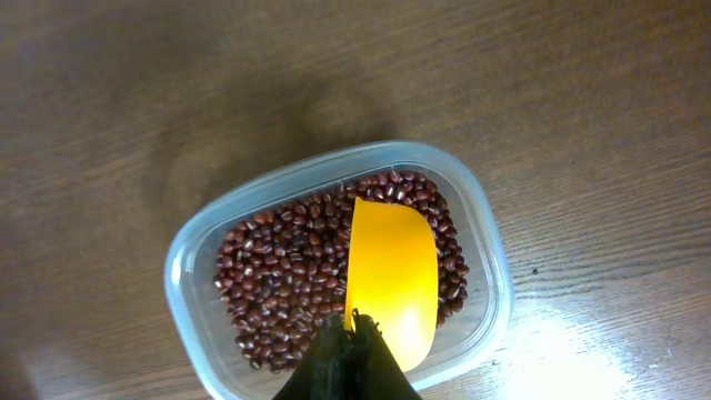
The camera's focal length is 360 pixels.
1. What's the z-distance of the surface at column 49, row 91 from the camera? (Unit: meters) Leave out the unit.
0.243
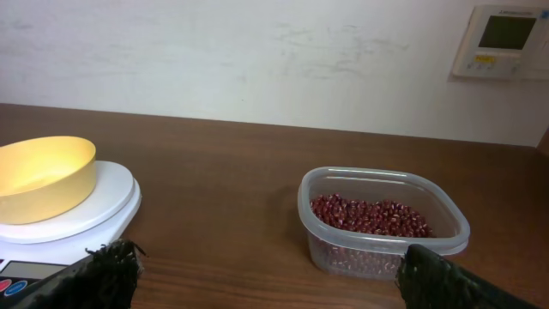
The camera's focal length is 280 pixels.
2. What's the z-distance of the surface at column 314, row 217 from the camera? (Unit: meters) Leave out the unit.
0.260
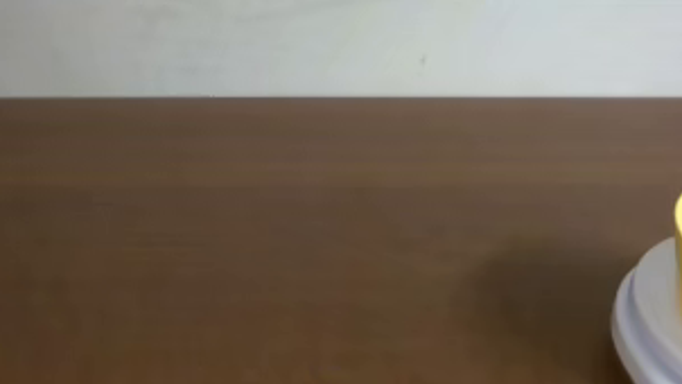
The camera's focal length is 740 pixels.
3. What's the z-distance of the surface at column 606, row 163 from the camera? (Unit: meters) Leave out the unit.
0.545
